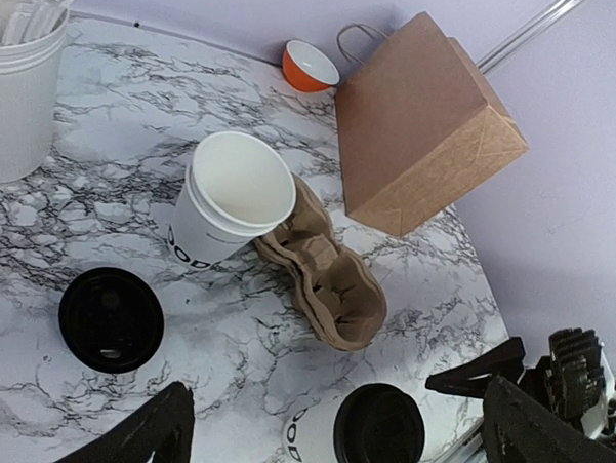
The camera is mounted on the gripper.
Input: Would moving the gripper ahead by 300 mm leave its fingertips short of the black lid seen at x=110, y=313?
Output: no
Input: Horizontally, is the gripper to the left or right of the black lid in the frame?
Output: right
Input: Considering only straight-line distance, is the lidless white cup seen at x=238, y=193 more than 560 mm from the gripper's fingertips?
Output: no
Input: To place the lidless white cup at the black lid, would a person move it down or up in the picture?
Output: down
